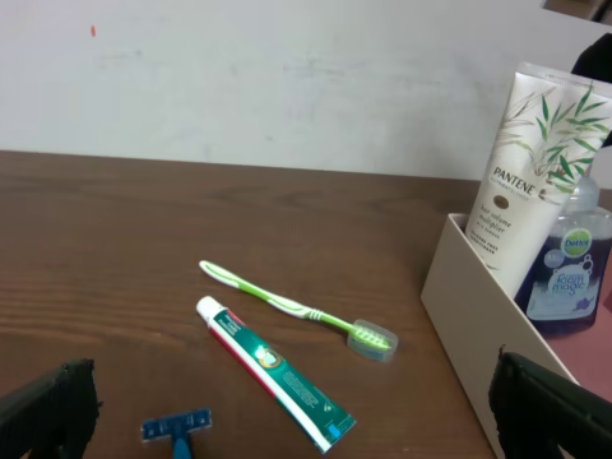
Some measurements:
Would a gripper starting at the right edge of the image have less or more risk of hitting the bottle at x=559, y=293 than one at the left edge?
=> more
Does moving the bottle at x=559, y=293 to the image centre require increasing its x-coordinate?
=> no
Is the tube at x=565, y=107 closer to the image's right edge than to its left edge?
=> yes
